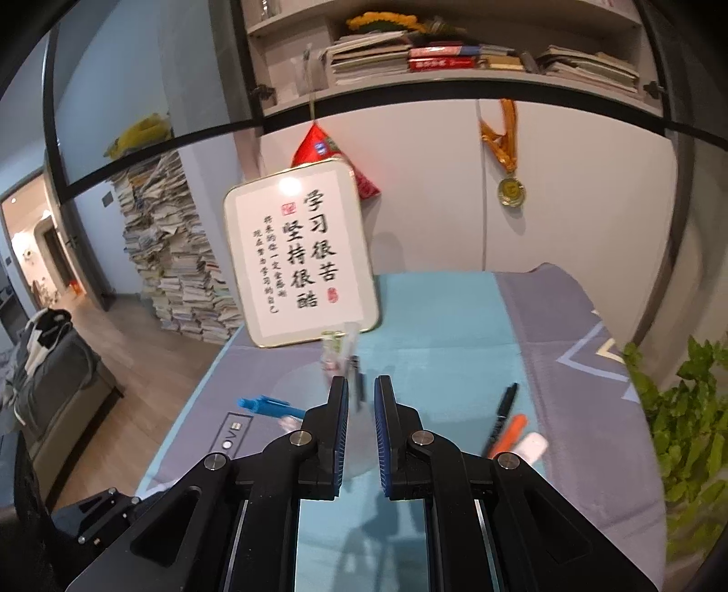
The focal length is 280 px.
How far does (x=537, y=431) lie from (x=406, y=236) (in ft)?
1.678

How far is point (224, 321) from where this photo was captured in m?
1.121

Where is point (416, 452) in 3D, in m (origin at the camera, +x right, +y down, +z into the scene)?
(0.016, 0.041, 0.074)

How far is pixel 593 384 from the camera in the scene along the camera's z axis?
0.768ft

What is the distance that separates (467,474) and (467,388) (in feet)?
0.779

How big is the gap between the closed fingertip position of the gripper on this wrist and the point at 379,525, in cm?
15.4

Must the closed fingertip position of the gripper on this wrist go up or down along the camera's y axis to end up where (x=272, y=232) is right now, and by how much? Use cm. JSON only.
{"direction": "up", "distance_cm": 14.4}

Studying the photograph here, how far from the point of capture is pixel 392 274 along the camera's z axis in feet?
1.631

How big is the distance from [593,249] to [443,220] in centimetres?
37.9

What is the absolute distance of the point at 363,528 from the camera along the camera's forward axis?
184mm

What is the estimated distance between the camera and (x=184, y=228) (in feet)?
2.906

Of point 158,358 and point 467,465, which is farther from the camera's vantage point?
point 158,358

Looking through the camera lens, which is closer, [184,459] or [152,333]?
[184,459]

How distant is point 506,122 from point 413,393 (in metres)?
0.521

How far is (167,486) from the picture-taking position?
0.710ft

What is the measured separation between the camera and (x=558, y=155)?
1.309 ft

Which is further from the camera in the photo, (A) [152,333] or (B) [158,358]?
(A) [152,333]

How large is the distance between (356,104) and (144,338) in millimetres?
1875

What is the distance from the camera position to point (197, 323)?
125.4cm

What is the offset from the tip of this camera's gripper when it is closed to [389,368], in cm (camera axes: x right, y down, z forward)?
(3.2, 3.2, 19.8)

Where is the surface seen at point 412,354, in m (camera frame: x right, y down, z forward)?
(0.063, 0.053, 0.337)

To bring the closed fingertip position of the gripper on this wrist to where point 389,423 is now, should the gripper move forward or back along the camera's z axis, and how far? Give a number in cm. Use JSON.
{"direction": "back", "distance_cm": 4.3}

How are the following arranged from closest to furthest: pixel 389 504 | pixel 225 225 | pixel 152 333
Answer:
pixel 389 504, pixel 225 225, pixel 152 333

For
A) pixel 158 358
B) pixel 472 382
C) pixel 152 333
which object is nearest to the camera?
pixel 472 382

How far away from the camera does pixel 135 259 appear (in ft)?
3.750

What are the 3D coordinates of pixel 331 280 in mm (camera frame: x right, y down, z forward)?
(-41, -41, 370)

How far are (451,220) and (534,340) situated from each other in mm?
357
